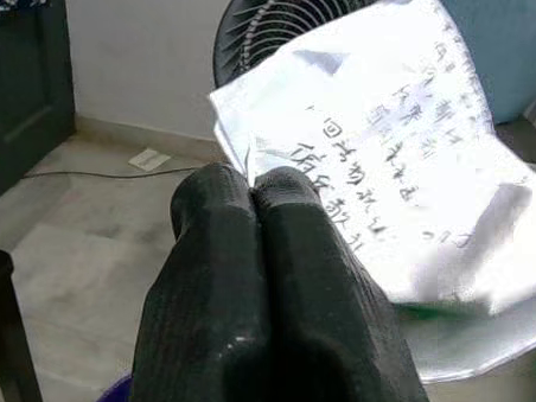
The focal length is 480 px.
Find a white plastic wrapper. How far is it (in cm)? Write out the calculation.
Location: (388, 182)
Edge pixels: (298, 36), (517, 301)
Apparent span = √((517 - 298)² + (301 - 36)²) = 344 px
True span ≈ 8.1 cm
Distance = focal length · true span / apparent span = 480 · 8.1 / 344 = 11.3 cm
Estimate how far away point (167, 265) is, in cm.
6.7
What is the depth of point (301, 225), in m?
0.07
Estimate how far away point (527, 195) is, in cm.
11.1
